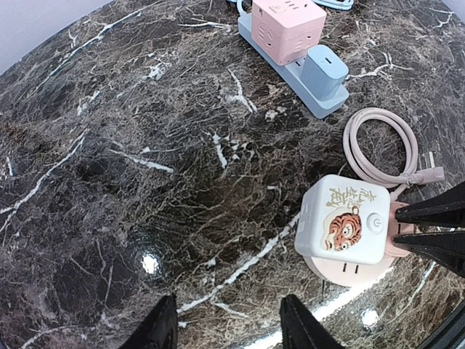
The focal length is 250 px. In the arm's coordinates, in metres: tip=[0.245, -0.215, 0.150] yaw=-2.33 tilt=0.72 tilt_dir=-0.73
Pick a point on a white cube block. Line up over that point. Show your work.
White cube block: pixel (344, 214)
Going straight down, the gripper lands at: (235, 275)
Error right in the picture ≈ 0.073 m
Error up in the picture ≈ 0.044 m
Picture right, in the arm's axes = (cos(yaw), sin(yaw)) = (cos(-2.33), sin(-2.33)) = (-0.688, -0.725)
Picture up, in the arm's axes = (-sin(yaw), cos(yaw)) = (0.725, -0.688)
Move = error right × picture right + error up × picture up = 0.073 × (-0.688, -0.725) + 0.044 × (0.725, -0.688) = (-0.018, -0.083) m
Goal = tip + move = (0.245, -0.215) + (-0.018, -0.083) = (0.227, -0.298) m
Distance to move = √((-0.018)² + (-0.083)²) = 0.085 m
Lined up before moving (within 0.02 m)? 0.085 ≥ 0.02, so no
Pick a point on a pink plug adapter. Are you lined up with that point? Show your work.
Pink plug adapter: pixel (286, 25)
Going straight down, the gripper lands at: (235, 275)
Error right in the picture ≈ 0.054 m
Error up in the picture ≈ 0.218 m
Picture right, in the arm's axes = (cos(yaw), sin(yaw)) = (cos(-2.33), sin(-2.33)) = (-0.688, -0.725)
Picture up, in the arm's axes = (-sin(yaw), cos(yaw)) = (0.725, -0.688)
Move = error right × picture right + error up × picture up = 0.054 × (-0.688, -0.725) + 0.218 × (0.725, -0.688) = (0.121, -0.189) m
Goal = tip + move = (0.245, -0.215) + (0.121, -0.189) = (0.366, -0.404) m
Distance to move = √(0.121² + (-0.189)²) = 0.224 m
Lined up (within 0.02 m)? 0.224 ≥ 0.02, so no
